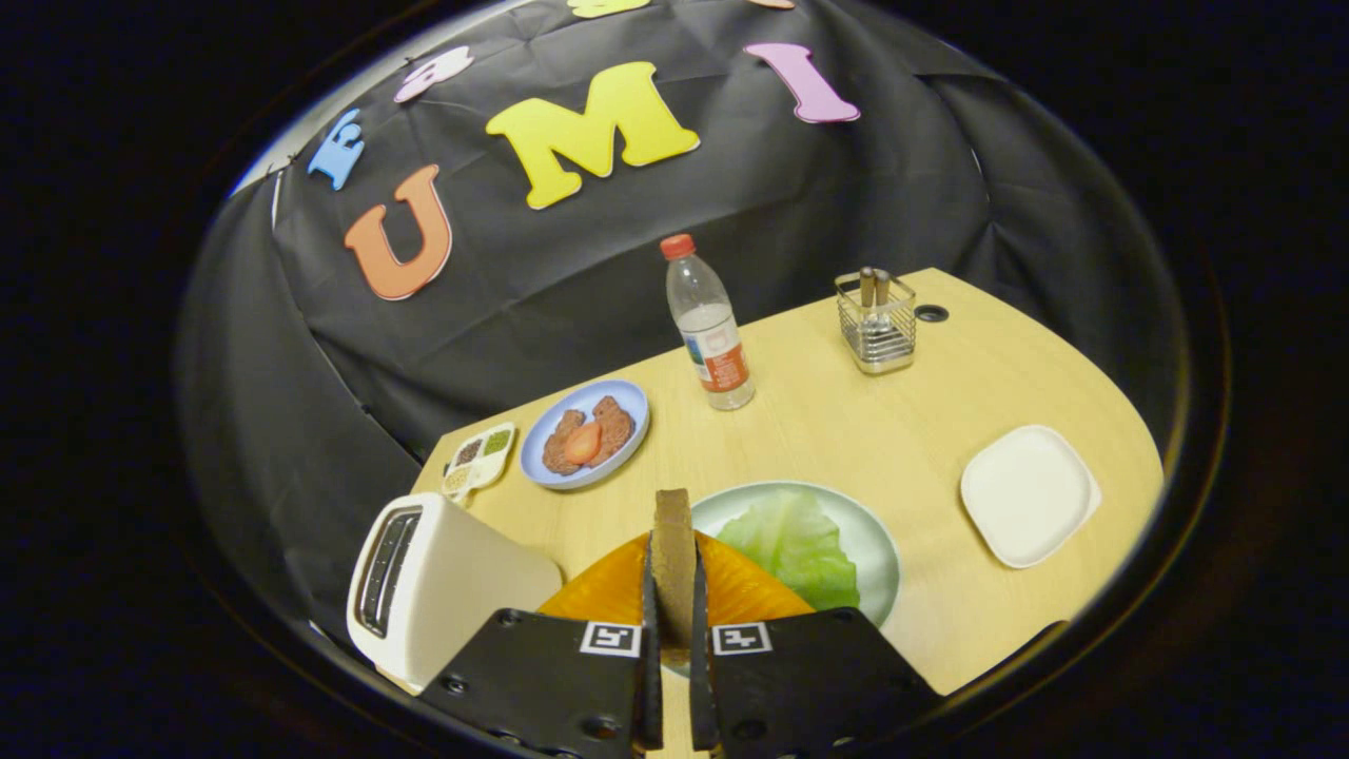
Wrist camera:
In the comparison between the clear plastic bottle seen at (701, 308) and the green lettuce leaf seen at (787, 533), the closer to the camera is the green lettuce leaf.
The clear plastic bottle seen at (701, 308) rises 8 inches from the work surface.
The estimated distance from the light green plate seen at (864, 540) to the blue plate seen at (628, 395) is 15 inches.
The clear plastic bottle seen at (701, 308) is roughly 2 inches across.
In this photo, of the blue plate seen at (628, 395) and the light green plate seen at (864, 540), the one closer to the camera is the light green plate.
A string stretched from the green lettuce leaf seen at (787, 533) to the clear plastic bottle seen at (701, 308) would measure 10 inches.
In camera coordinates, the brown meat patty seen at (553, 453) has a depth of 17 inches.
